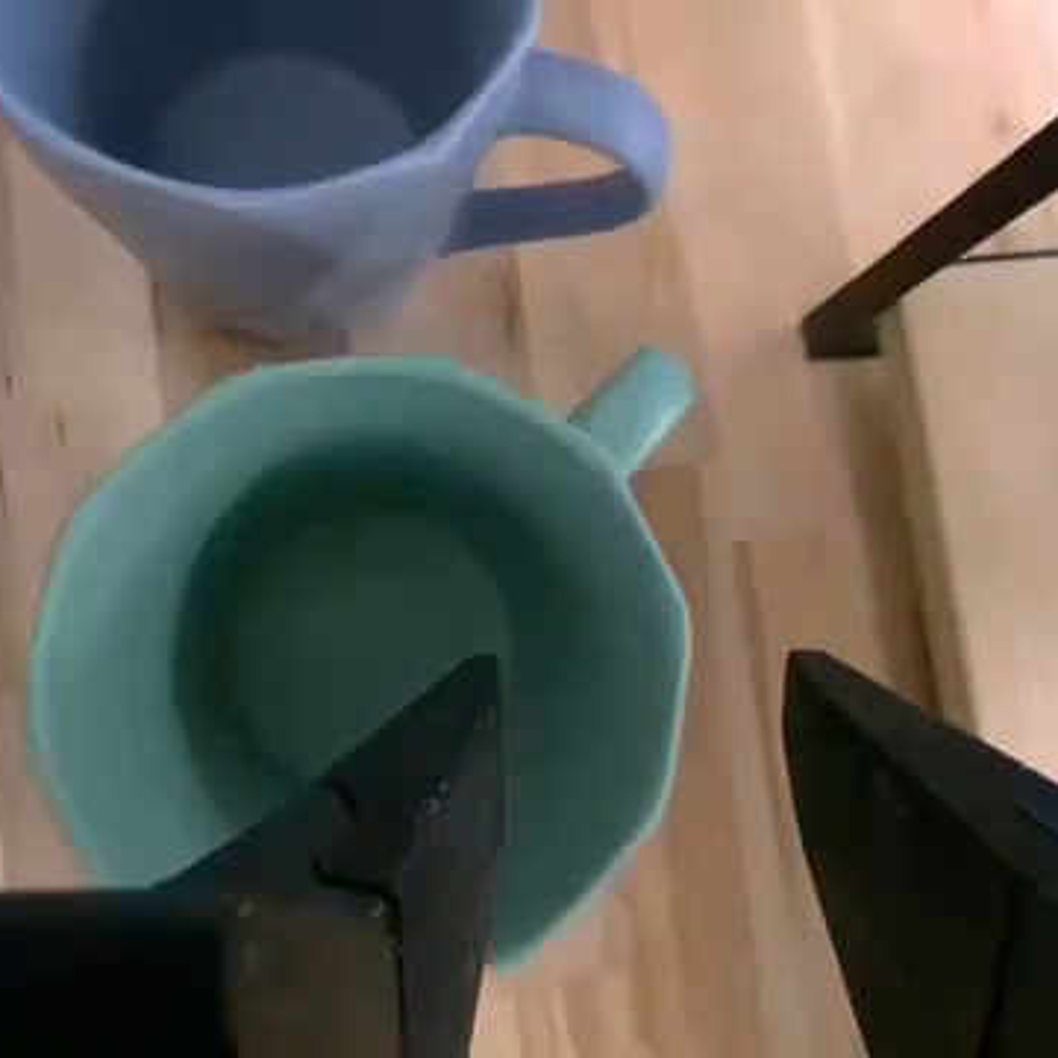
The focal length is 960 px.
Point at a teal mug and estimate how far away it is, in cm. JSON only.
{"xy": [351, 636], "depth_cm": 20.5}
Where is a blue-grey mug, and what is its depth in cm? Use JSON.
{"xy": [295, 133], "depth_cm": 22.6}
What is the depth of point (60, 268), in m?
0.217
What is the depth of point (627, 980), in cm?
22.8
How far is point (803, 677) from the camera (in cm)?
9.7
